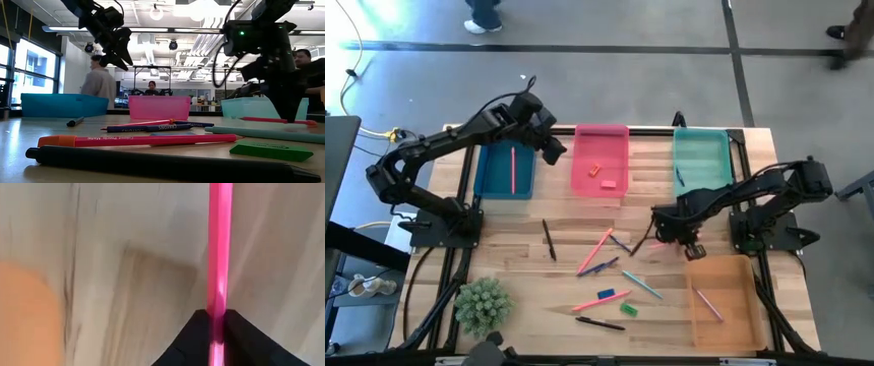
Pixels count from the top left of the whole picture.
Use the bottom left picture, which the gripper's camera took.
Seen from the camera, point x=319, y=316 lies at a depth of 10.7 cm.
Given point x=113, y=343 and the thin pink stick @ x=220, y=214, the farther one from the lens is point x=113, y=343.
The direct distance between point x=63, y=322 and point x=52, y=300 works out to 1.2 cm.
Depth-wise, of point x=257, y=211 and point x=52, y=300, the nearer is point x=257, y=211.
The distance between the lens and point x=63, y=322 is 13.6 cm.
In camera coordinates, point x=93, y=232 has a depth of 11.8 cm.
